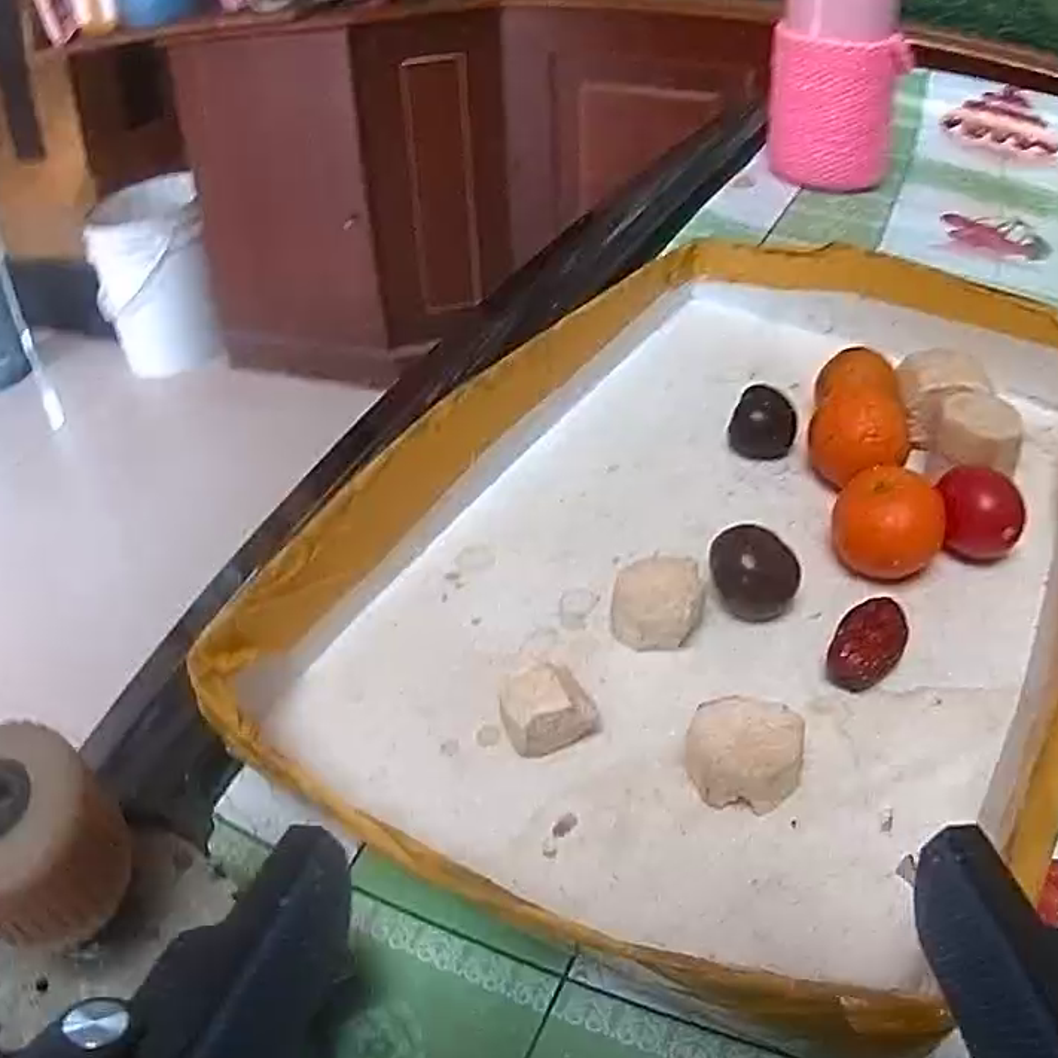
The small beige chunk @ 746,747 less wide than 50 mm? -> Yes
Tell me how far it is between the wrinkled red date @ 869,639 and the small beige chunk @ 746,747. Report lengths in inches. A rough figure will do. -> I'd say 2 in.
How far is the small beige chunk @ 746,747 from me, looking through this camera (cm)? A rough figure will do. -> 21 cm.
